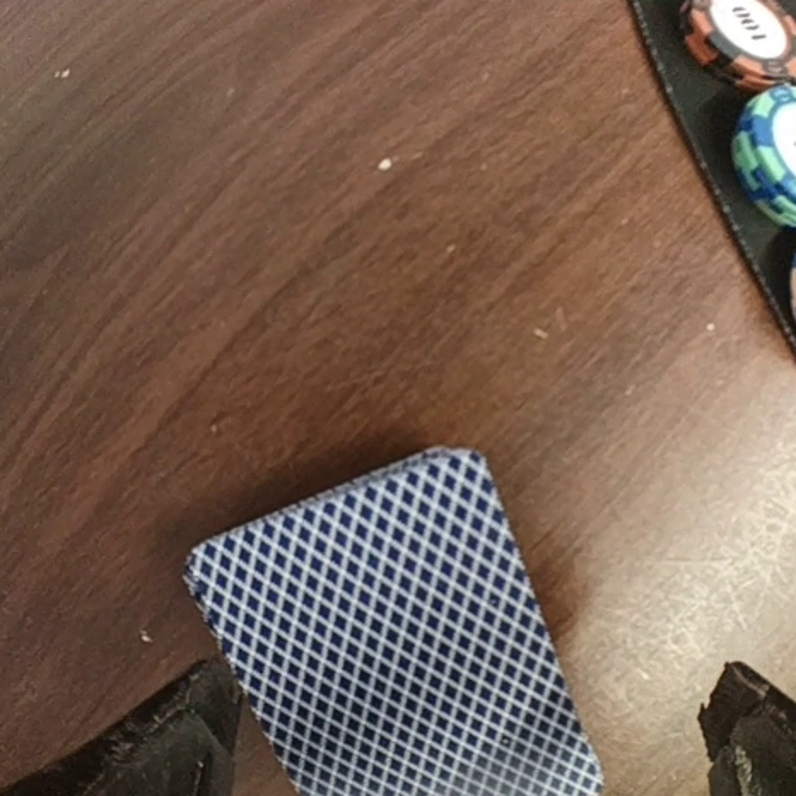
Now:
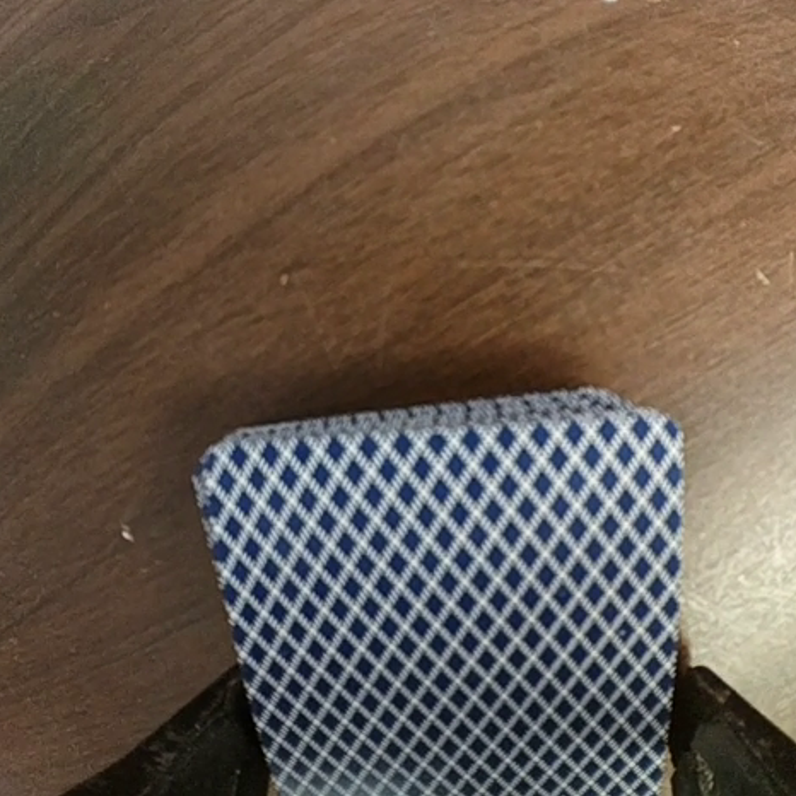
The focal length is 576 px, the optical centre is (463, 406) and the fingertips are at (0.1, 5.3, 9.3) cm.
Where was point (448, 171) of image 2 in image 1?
[303, 327]
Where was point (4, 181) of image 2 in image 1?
out of view
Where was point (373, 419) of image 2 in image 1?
[292, 507]
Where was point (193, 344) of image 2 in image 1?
[163, 487]
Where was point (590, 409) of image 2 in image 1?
[421, 460]
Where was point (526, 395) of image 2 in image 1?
[394, 463]
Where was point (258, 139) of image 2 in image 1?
[172, 334]
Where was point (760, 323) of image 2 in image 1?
[548, 365]
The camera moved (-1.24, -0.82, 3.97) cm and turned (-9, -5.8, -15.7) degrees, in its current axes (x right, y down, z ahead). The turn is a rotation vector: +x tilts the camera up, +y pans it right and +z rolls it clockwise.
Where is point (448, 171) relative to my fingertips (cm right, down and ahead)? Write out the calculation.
Match in image 1: (303, 327)
Lens distortion: too large to triangulate
Depth by eye ≈ 8.6 cm
Right of the camera ≈ -0.2 cm
Down from the camera ≈ -3.7 cm
From the fingertips = (right, down, depth) − fingertips = (-0.2, -3.7, 8.6) − (0.1, 5.3, 9.3) = (-0.3, -9.0, -0.7) cm
Between the fingers? no
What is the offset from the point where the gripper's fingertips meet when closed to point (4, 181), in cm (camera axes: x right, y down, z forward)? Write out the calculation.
Match in image 1: out of view, so can't triangulate
Depth by eye ≈ 8.7 cm
Right of the camera ≈ -9.5 cm
Down from the camera ≈ -4.7 cm
From the fingertips = (right, down, depth) − fingertips = (-9.5, -4.7, 8.7) − (0.1, 5.3, 9.3) = (-9.6, -10.0, -0.6) cm
Between the fingers? no
